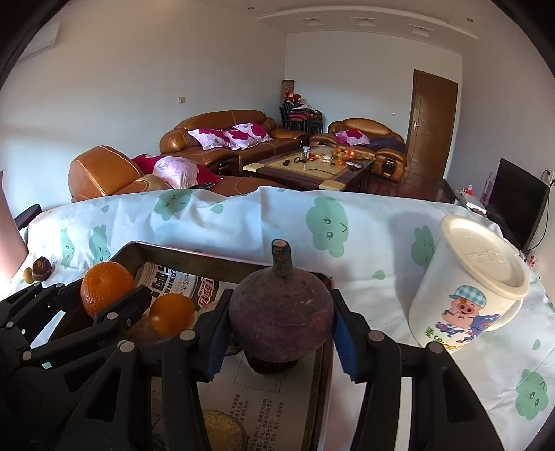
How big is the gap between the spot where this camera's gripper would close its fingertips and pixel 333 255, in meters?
0.094

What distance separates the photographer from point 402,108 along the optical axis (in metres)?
2.899

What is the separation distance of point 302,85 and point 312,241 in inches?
181.06

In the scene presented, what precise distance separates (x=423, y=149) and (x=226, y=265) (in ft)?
14.406

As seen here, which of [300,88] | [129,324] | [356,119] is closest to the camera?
[129,324]

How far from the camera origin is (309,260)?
0.669 feet

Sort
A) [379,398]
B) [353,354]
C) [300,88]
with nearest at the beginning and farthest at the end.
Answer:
[379,398]
[353,354]
[300,88]

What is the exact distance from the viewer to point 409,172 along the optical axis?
11.326 ft

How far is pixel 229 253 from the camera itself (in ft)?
0.659

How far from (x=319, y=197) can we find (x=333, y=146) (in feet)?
10.351

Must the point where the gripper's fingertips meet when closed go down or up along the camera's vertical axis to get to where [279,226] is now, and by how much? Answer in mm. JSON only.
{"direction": "up", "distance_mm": 48}

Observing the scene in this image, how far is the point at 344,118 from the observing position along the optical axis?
11.565ft

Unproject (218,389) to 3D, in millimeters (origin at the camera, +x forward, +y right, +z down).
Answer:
(118, -43, 105)

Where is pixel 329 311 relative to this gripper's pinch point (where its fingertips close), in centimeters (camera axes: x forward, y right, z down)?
(-3.9, 2.1, -0.4)

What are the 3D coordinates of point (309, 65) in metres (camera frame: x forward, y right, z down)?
(3.219, 0.596, -3.520)

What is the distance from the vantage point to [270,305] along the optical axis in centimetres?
8.5

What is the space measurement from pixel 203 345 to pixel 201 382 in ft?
0.279

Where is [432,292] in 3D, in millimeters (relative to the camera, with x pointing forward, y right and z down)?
(131, 119, 42)

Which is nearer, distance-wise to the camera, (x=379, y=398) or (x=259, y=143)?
(x=379, y=398)

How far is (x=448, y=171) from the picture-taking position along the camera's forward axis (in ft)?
9.873

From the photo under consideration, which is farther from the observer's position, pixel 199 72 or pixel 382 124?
pixel 382 124

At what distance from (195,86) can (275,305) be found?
3.154 meters

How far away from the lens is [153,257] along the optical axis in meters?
0.189

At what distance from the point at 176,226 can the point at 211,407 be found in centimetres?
17.1

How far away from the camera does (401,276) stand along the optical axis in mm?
196

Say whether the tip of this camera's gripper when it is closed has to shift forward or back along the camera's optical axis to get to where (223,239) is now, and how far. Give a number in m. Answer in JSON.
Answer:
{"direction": "forward", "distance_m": 0.073}

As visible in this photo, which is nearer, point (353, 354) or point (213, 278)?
point (353, 354)
